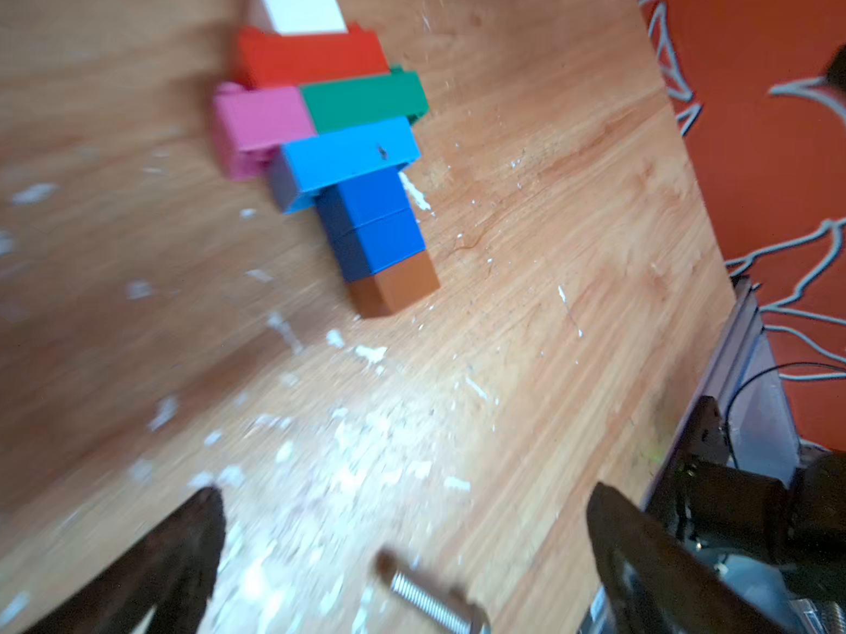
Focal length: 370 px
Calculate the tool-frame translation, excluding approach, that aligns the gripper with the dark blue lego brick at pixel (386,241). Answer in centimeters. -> Move 0.7 centimeters left and 3.5 centimeters up.
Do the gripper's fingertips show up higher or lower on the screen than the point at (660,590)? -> The gripper's fingertips are higher in the photo.
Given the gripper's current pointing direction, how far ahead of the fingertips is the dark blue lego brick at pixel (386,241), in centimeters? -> That'd be 9.6 centimeters.
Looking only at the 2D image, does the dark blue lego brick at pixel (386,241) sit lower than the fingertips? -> No.
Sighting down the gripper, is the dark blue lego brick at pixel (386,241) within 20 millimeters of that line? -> no
